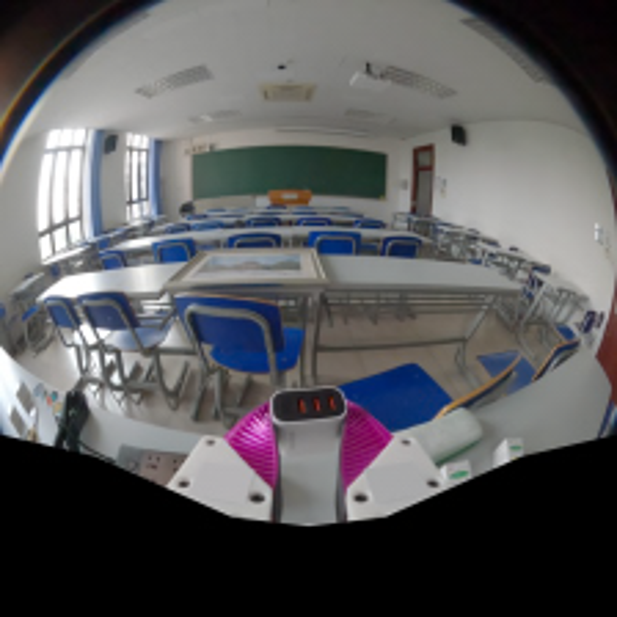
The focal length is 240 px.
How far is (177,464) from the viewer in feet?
0.78

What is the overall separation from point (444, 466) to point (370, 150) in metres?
7.36

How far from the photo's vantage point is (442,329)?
2.04m

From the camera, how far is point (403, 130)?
4569 mm

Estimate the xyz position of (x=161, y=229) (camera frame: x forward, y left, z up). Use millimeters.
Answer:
(2481, 1843, 969)

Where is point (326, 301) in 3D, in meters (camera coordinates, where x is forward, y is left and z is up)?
(1.145, -0.083, 0.029)

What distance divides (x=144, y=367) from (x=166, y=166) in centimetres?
643.5

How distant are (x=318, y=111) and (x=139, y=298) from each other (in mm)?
5400

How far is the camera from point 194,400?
4.133 ft

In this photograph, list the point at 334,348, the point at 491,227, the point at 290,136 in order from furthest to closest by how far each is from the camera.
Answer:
the point at 290,136 → the point at 491,227 → the point at 334,348

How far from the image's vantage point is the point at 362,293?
2.920ft

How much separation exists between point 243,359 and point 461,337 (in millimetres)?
1504

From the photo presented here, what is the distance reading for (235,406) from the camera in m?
1.19

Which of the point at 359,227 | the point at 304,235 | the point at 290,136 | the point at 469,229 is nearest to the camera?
the point at 304,235

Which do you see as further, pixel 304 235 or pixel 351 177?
pixel 351 177

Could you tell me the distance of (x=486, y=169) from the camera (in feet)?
9.17

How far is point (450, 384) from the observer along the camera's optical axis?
1420 mm

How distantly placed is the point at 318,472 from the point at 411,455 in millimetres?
272

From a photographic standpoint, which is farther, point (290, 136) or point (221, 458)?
point (290, 136)

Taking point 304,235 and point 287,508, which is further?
point 304,235

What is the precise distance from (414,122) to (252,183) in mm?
4458

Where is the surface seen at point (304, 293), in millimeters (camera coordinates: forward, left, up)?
(869, 16, 52)

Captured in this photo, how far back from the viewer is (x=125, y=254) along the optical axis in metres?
1.50
